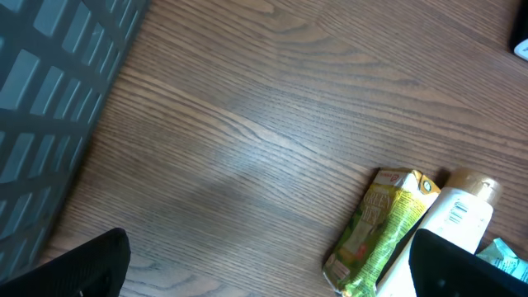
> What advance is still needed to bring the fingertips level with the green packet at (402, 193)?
130 mm
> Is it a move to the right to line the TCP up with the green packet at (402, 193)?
yes
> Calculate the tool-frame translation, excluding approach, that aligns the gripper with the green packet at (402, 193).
right by 125 mm / down by 71 mm
